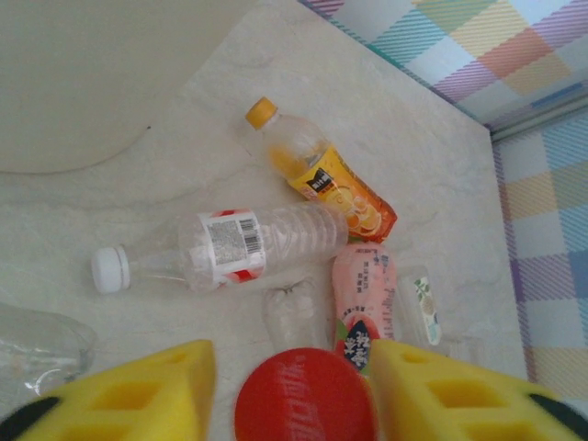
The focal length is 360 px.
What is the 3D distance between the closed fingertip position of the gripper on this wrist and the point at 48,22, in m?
0.130

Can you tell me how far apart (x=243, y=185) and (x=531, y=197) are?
688 mm

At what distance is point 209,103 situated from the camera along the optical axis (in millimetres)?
371

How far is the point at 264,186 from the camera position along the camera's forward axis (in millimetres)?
389

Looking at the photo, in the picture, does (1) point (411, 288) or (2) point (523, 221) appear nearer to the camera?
(1) point (411, 288)

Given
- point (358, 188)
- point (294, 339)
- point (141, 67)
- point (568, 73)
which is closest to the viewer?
point (141, 67)

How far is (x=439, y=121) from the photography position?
66.2cm

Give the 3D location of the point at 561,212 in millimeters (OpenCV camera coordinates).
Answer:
(546, -18, 714)

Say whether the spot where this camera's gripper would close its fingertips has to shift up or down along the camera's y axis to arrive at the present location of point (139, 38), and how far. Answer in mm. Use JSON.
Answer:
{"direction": "up", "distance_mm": 107}

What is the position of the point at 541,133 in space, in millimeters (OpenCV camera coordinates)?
(547, -191, 772)

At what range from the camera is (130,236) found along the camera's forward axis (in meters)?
0.296

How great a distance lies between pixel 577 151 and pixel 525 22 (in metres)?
0.310

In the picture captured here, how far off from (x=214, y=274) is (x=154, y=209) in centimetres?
8.9

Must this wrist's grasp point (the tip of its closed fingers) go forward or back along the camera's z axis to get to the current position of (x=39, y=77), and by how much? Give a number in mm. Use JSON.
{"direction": "forward", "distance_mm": 53}

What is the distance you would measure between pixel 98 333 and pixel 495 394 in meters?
0.274

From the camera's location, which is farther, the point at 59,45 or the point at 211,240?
the point at 211,240

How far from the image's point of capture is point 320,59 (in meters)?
0.497

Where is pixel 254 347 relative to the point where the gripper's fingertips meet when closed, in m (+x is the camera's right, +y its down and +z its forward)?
(-0.032, 0.083, 0.245)

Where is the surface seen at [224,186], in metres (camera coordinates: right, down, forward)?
(-0.064, -0.035, 0.359)

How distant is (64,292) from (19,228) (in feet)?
0.180

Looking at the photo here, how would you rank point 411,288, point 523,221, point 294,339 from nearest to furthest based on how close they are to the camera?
1. point 294,339
2. point 411,288
3. point 523,221

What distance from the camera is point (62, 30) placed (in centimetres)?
12.2

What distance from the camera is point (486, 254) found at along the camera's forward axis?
0.652 metres

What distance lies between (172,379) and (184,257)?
0.211 metres

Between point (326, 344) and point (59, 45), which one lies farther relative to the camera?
point (326, 344)

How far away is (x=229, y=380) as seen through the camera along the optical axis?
316 mm

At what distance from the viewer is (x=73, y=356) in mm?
254
